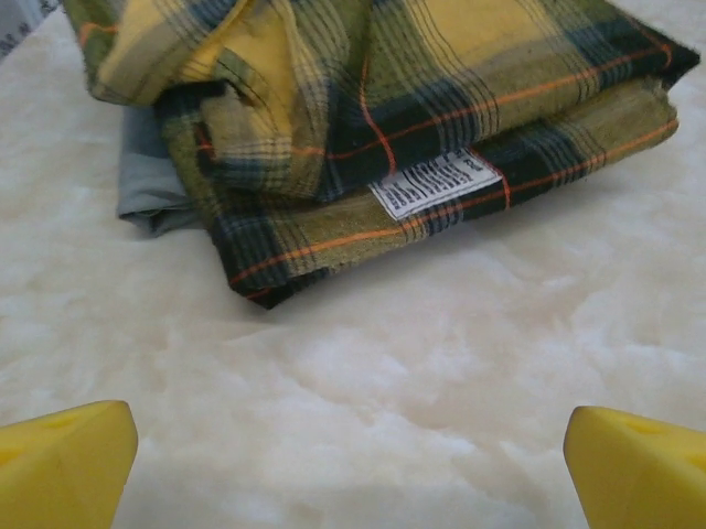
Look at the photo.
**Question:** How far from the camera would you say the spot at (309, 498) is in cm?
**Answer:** Approximately 13.5 centimetres.

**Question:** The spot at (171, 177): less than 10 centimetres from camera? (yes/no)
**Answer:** no

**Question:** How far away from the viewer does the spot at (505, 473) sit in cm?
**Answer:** It's 13.9 centimetres away.

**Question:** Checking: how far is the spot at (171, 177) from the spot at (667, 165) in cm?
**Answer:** The distance is about 25.2 centimetres.

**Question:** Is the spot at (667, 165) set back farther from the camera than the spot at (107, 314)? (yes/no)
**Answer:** yes

